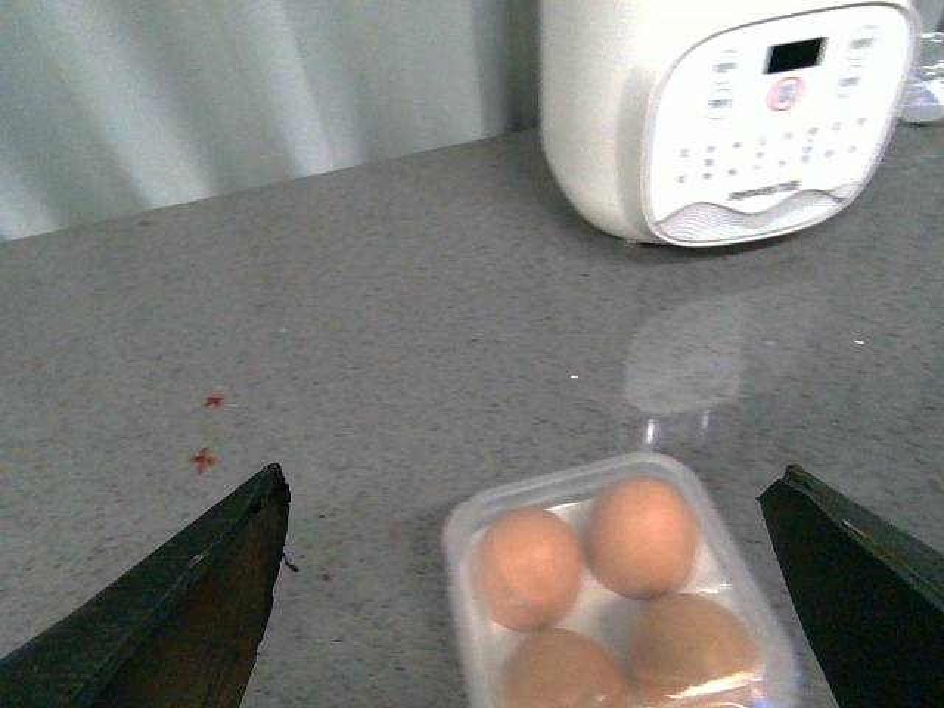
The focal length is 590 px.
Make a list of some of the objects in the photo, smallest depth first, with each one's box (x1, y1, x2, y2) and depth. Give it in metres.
brown egg: [504, 628, 628, 708], 0.174 m
brown egg: [628, 594, 760, 707], 0.177 m
brown egg: [478, 507, 584, 631], 0.199 m
brown egg: [587, 478, 699, 599], 0.202 m
clear plastic container: [442, 453, 798, 708], 0.203 m
white rice cooker: [540, 0, 920, 246], 0.316 m

